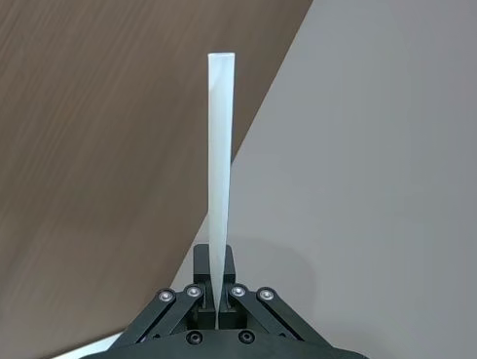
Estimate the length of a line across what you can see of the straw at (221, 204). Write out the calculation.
Real span ≈ 9.3 cm
Endpoints: (221, 53), (221, 288)
Span in the image = 288 - 53 = 235 px
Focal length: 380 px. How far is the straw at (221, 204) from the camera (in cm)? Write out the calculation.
Depth = focal length * real span / span in the image = 380 * 9.3 / 235 = 15.0 cm
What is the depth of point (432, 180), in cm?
51.2
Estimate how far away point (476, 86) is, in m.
0.50
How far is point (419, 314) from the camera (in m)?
0.50
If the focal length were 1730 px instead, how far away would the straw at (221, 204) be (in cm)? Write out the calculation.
Depth = focal length * real span / span in the image = 1730 * 9.3 / 235 = 68.5 cm
